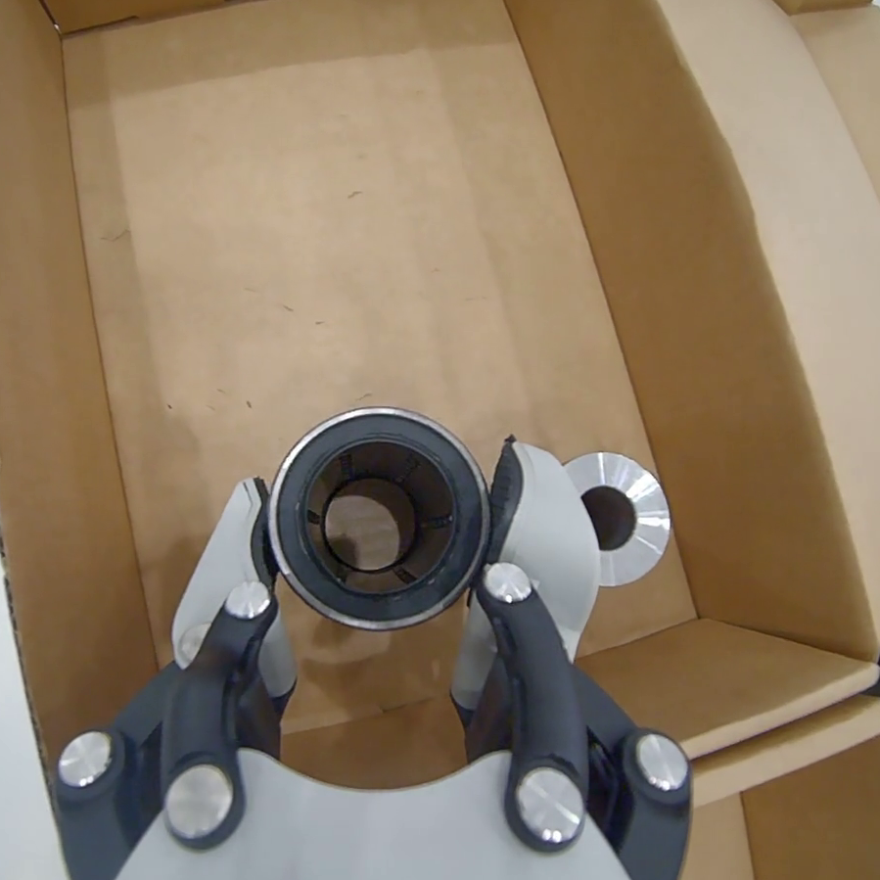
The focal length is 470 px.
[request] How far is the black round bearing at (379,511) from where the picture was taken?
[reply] 176 millimeters.
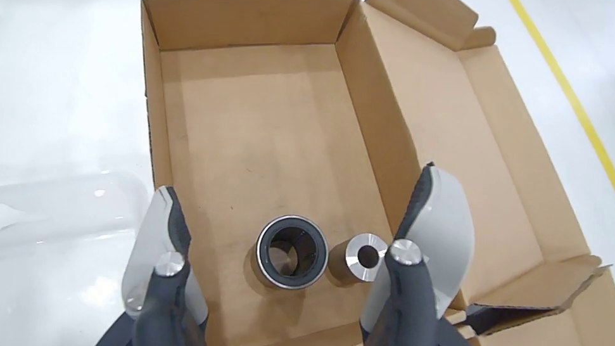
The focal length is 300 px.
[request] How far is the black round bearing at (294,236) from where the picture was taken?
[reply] 238 millimeters.
